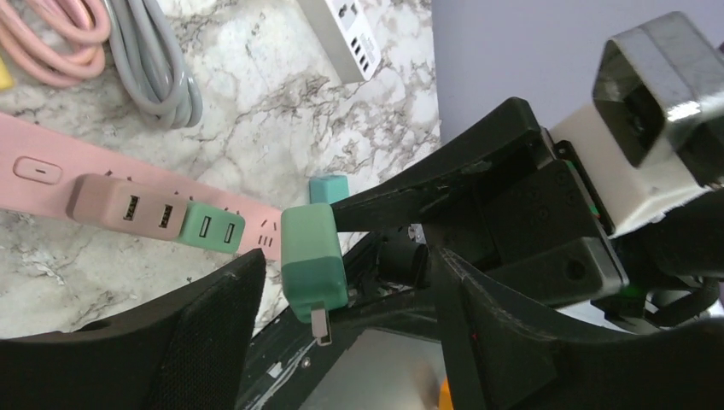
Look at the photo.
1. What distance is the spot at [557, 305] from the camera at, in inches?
About 5.8 inches
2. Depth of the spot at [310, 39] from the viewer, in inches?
About 14.7 inches
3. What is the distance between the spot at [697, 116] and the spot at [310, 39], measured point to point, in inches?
About 13.2 inches
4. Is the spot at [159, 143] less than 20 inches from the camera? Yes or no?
Yes
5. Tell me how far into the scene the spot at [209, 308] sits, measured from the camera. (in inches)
About 3.6 inches
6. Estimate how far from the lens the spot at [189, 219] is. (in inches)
About 8.2 inches
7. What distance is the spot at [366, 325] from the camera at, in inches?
About 7.0 inches
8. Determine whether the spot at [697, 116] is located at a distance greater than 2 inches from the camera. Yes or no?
Yes
